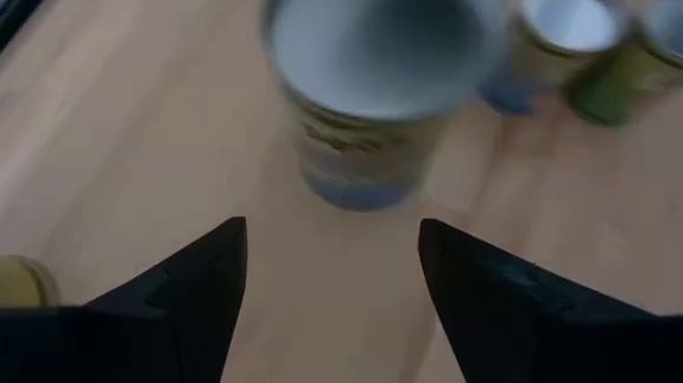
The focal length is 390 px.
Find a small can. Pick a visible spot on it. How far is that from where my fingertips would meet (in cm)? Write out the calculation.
Where the fingertips would meet: at (341, 240), depth ≈ 11.0 cm
Small can: at (570, 19), depth ≈ 27.4 cm
Ahead = object depth − fingertip depth = 27.4 − 11.0 = 16.4 cm
Right of the fingertips ≈ 18.1 cm
Down from the fingertips ≈ -13.0 cm
Total distance = √(ahead² + right² + down²) = √(16.4² + 18.1² + (-13.0)²) = 27.7 cm
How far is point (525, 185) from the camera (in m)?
0.333
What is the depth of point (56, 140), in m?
0.385
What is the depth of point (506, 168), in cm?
33.9
